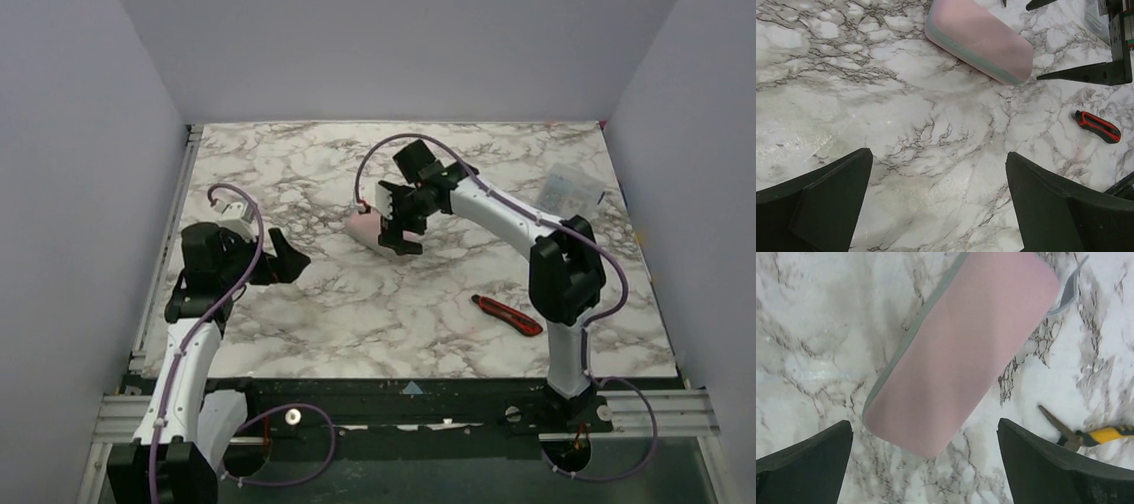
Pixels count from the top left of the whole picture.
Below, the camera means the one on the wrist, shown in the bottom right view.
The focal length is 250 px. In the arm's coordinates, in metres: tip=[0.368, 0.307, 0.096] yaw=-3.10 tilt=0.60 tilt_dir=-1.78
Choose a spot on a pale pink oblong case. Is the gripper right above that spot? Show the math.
Pale pink oblong case: pixel (961, 347)
Going straight down, the gripper lands at: (919, 408)
Error right in the image ~ 0.030 m
Error up in the image ~ 0.043 m
Image right, in the arm's axes = (cos(yaw), sin(yaw)) = (cos(-3.10), sin(-3.10)) = (-0.999, -0.042)
Image up, in the arm's axes = (-sin(yaw), cos(yaw)) = (0.042, -0.999)
Move = error right * image right + error up * image up = 0.030 * (-0.999, -0.042) + 0.043 * (0.042, -0.999) = (-0.028, -0.044) m
New position = tip + move = (0.368, 0.307) + (-0.028, -0.044) = (0.340, 0.263) m
Length of the move = sqrt((-0.028)**2 + (-0.044)**2) = 0.052 m
Lined up (within 0.02 m)? 0.052 >= 0.02, so no
